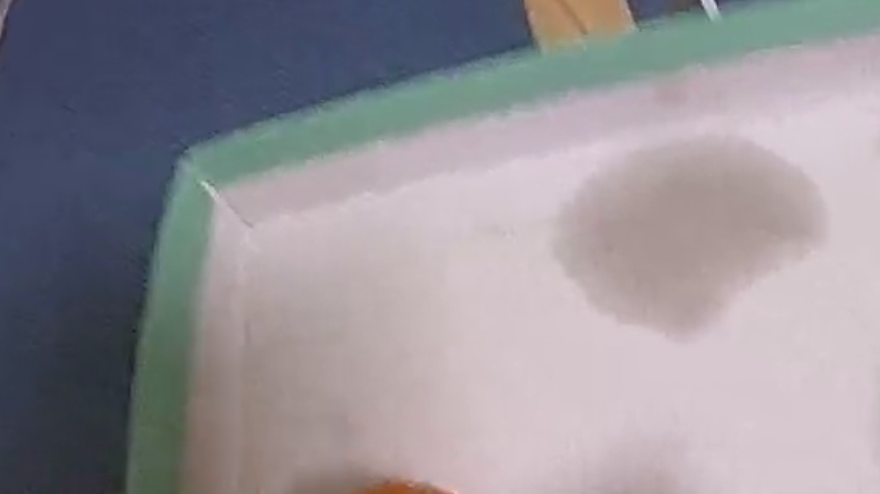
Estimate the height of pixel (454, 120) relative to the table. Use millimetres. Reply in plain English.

It's 18 millimetres up.

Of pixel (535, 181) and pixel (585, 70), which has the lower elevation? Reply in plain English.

It's pixel (535, 181).

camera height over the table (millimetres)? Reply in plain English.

The camera is at 183 millimetres.

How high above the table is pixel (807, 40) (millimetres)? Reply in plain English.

Its height is 18 millimetres.

